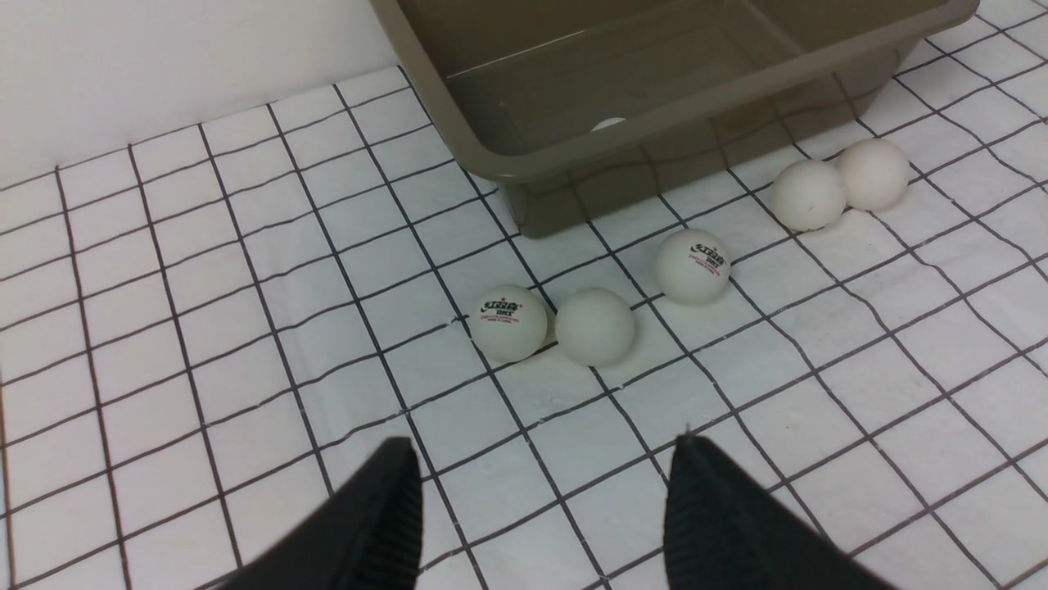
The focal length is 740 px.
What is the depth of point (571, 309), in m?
0.360
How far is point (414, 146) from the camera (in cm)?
48.7
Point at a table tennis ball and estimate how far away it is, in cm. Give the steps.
Position in the image: (594, 316)
Edge pixels: (555, 326), (635, 326)
Apparent size = 635 - 555 = 80 px
Real size ≈ 4.0 cm
Distance = focal length × real size / apparent size = 740 × 4.0 / 80 = 37.0 cm
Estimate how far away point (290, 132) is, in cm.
50.1
